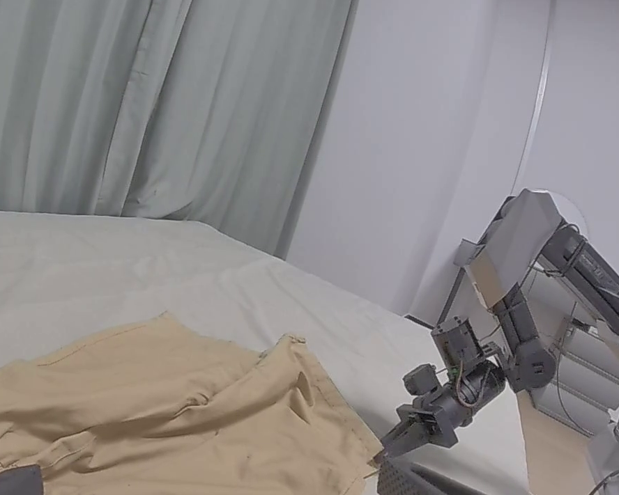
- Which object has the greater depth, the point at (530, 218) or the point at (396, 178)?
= point at (396, 178)
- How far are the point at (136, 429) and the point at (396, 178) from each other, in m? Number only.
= 2.13
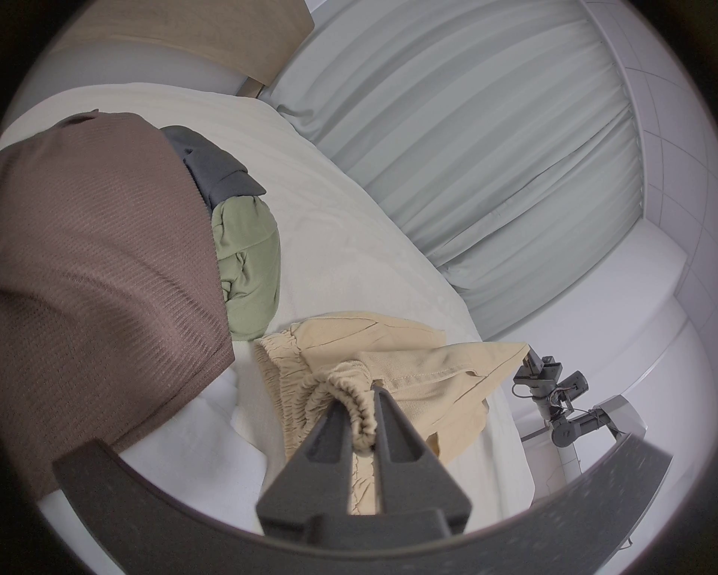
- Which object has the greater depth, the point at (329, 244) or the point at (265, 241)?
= point at (329, 244)
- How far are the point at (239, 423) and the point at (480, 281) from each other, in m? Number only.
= 1.65
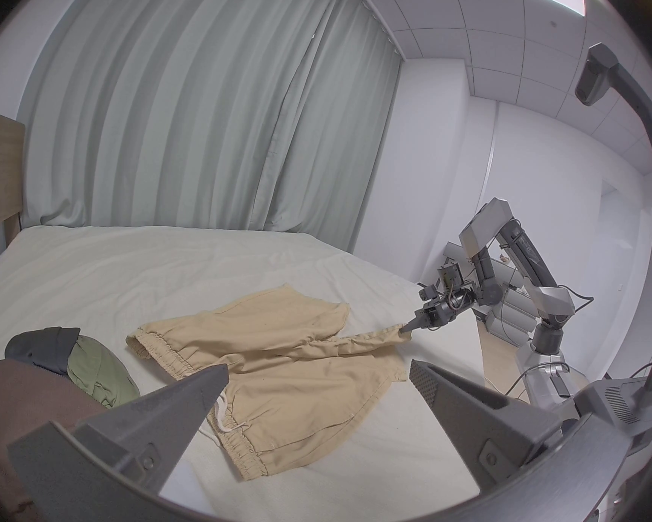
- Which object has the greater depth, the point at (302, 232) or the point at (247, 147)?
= point at (302, 232)
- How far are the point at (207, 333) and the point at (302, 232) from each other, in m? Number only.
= 1.57
